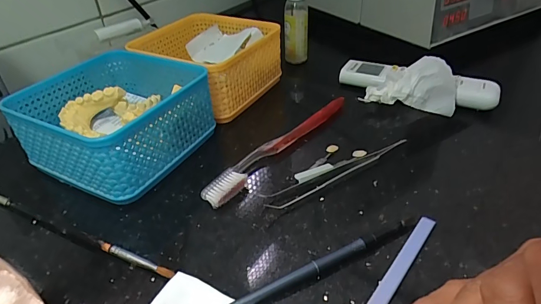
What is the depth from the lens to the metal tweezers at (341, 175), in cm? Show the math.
Opposite edges: (268, 207), (407, 140)
True size parallel to the image plane ≈ 12.4 cm
Apparent size = √((407 - 268)² + (207 - 140)²) = 154 px
Focal length ≈ 370 px
Depth = focal length · true size / apparent size = 370 · 12.4 / 154 = 29.8 cm
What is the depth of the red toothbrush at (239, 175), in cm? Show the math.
Opposite edges: (210, 204), (340, 97)
True size parallel to the image plane ≈ 15.2 cm
Apparent size = √((340 - 210)² + (204 - 97)²) = 168 px
Depth = focal length · true size / apparent size = 370 · 15.2 / 168 = 33.5 cm
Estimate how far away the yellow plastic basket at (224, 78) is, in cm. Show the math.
Opposite edges: (125, 49), (280, 49)
True size parallel to the image plane ≈ 17.7 cm
Apparent size = 280 - 125 = 155 px
Depth = focal length · true size / apparent size = 370 · 17.7 / 155 = 42.3 cm
